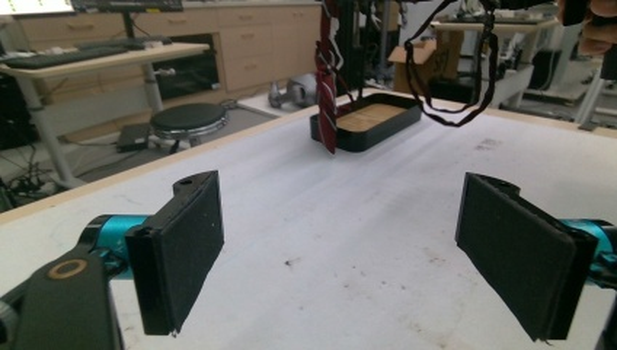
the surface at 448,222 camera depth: 29 centimeters
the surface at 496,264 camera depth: 8 centimeters
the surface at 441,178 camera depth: 36 centimeters
